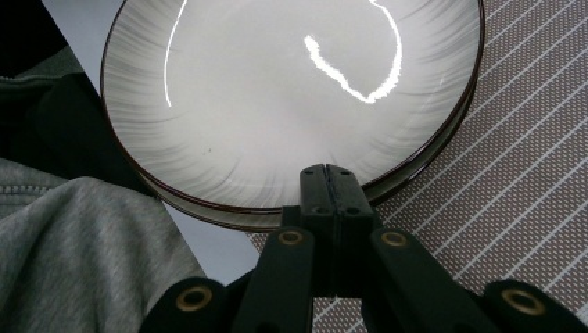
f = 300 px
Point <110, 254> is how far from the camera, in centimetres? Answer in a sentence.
Point <110, 254> appears at a camera distance of 17.3 cm.
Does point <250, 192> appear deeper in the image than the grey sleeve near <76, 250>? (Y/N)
N
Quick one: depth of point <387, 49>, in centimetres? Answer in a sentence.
Point <387, 49> sits 16.2 cm from the camera.
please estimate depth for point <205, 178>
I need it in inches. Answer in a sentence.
The depth of point <205, 178> is 5.7 in.
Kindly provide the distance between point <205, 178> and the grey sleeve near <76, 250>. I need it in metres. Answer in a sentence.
Measured point to point, point <205, 178> and the grey sleeve near <76, 250> are 0.094 m apart.
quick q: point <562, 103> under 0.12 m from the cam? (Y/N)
N
